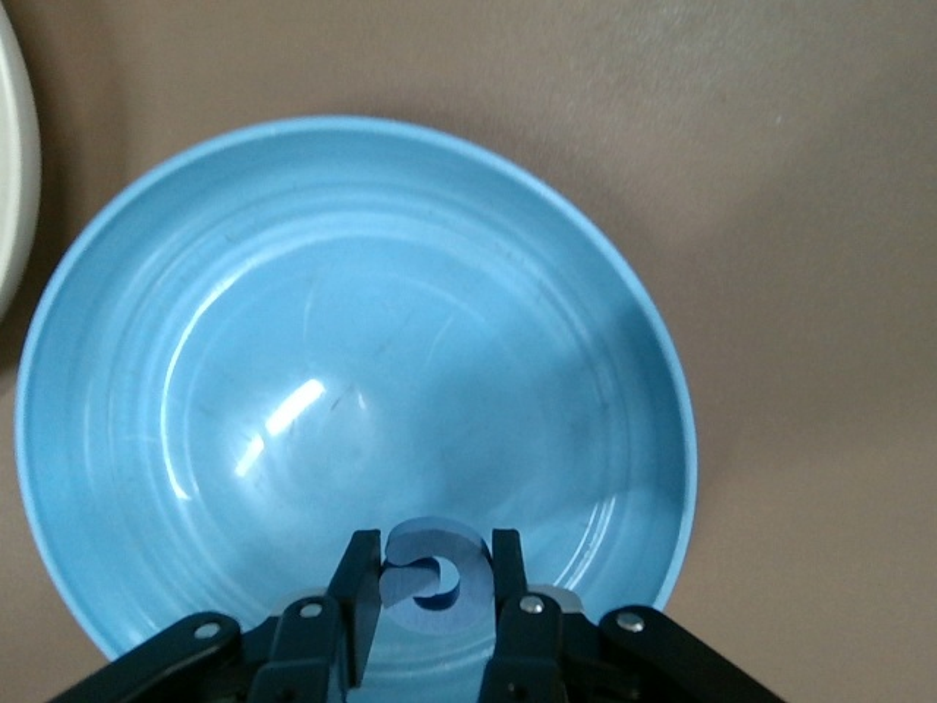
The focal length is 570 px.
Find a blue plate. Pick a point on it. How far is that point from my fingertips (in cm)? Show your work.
Where the fingertips would meet: pixel (434, 560), depth ~ 16.4 cm
Blue plate: pixel (330, 328), depth ~ 17.9 cm
Ahead = object depth - fingertip depth = 17.9 - 16.4 = 1.5 cm
Right of the fingertips ~ -3.4 cm
Down from the fingertips ~ -6.8 cm
Straight-line distance = sqrt(ahead**2 + right**2 + down**2) = sqrt(1.5**2 + (-3.4)**2 + (-6.8)**2) = 7.7 cm
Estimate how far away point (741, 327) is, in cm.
17.4
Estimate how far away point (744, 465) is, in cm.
18.2
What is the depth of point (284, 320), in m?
0.179
